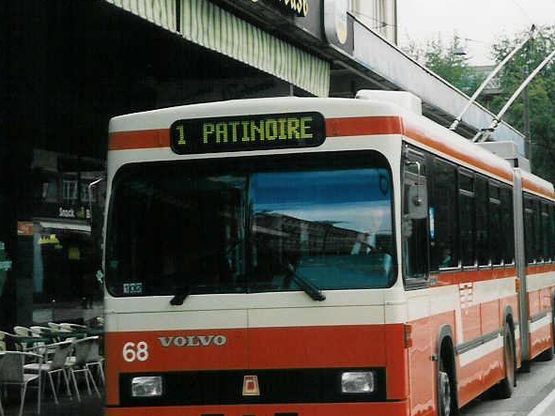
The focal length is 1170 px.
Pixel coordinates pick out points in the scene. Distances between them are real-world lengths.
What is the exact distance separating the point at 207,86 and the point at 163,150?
27.6 feet

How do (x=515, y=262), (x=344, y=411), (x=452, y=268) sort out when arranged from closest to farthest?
(x=344, y=411), (x=452, y=268), (x=515, y=262)

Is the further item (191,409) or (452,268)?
(452,268)

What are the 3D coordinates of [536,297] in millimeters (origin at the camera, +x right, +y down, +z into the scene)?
(3861, 1330, 17341)

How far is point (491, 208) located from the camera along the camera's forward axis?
44.8ft

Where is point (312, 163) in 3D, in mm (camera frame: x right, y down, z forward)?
(262, -333, 8867)

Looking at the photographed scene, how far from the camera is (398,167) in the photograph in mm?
8828

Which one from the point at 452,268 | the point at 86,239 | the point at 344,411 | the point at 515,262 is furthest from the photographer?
the point at 86,239

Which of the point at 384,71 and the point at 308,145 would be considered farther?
the point at 384,71

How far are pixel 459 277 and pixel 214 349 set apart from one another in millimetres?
3331

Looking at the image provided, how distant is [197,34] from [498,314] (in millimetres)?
4721

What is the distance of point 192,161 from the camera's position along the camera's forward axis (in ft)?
30.0

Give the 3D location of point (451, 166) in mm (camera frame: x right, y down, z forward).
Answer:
(1669, -398, 11232)

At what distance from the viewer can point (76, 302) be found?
1816 centimetres

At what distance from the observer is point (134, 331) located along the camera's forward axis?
9.06 m

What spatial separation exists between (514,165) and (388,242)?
330 inches

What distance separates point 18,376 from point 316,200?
214 inches

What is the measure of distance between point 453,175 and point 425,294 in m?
2.12

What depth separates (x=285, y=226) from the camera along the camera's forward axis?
876 cm

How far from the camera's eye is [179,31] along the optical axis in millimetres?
12570

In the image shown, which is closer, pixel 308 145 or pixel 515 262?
pixel 308 145

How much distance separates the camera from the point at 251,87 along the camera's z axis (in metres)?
17.3

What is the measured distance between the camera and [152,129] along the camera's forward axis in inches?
365
